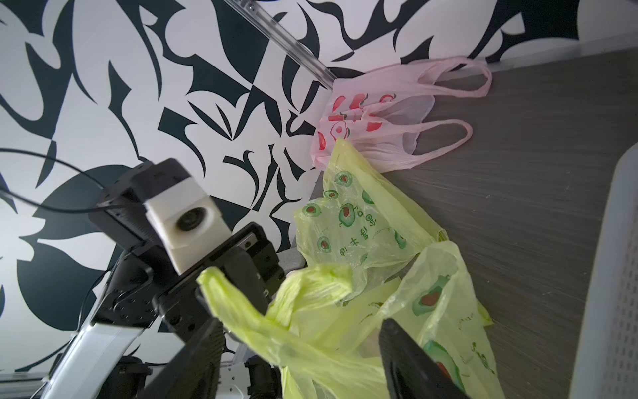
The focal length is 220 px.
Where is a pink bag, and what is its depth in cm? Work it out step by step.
Pixel: (379, 104)
Opposite edges: (393, 66), (409, 168)
Size in the image = sqrt((409 - 393)**2 + (168 - 66)**2) = 103 px
Actual size ~ 24.5 cm
Distance = focal length * actual size / size in the image = 220 * 24.5 / 103 = 52.3 cm
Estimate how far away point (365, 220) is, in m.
0.534
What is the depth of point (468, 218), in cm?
36.7
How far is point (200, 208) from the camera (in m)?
0.144
